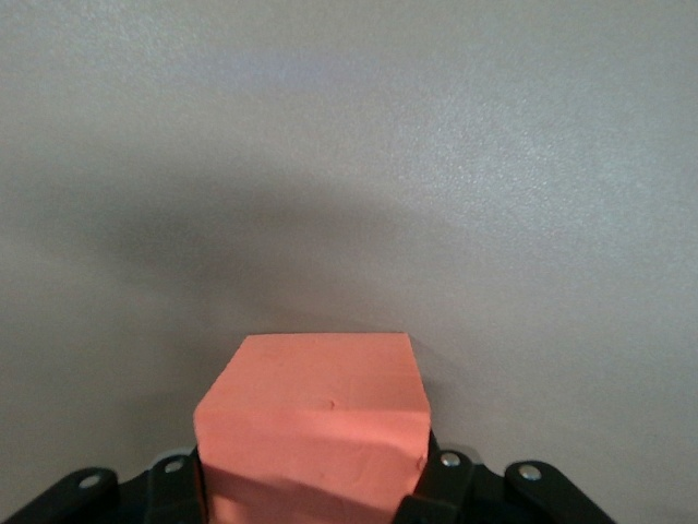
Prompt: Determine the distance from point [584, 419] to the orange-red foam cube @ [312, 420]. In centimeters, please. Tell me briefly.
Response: The distance is about 12.0 cm.

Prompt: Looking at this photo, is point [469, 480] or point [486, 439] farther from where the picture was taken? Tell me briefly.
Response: That would be point [486, 439].

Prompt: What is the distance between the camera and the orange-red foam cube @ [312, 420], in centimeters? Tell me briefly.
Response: The orange-red foam cube @ [312, 420] sits about 10.7 cm away.

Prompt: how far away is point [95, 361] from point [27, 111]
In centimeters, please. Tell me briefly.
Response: Straight line: 9.8 cm.

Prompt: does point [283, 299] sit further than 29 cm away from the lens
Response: no

